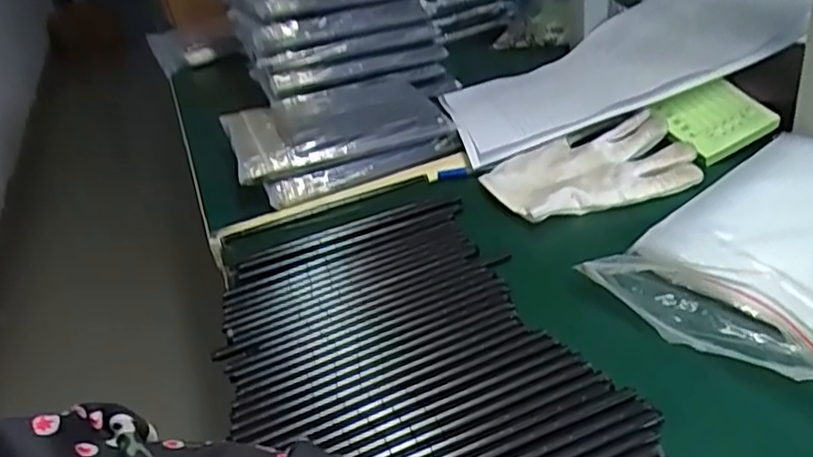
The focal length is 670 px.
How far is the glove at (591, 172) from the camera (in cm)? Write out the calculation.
Edge pixels: (504, 206), (689, 143)
Actual size ≈ 15.0 cm
Size in pixels = √((689 - 504)² + (206 - 143)²) = 195 px
Distance from the camera = focal length · actual size / size in pixels = 670 · 15.0 / 195 = 51.5 cm
